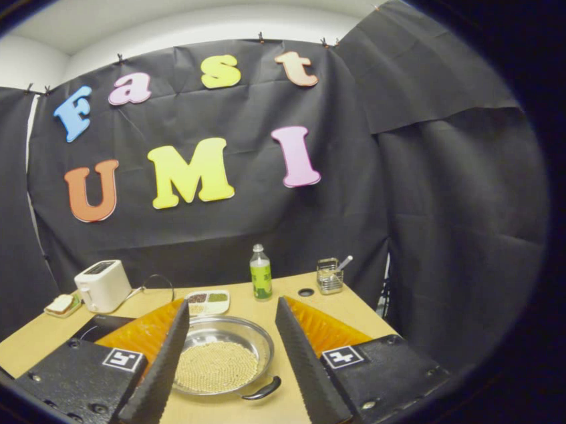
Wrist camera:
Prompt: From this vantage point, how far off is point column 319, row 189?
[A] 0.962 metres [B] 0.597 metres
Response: [A]

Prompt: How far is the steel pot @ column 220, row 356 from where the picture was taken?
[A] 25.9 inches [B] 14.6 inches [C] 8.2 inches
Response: [B]

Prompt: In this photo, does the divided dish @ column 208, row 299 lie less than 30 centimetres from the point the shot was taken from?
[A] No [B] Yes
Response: [A]

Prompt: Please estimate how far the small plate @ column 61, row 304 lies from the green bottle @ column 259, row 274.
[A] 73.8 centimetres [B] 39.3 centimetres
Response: [A]

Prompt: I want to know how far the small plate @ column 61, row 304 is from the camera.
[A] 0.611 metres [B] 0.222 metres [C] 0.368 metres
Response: [C]

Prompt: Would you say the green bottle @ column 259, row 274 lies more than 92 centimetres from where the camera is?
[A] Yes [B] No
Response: [B]

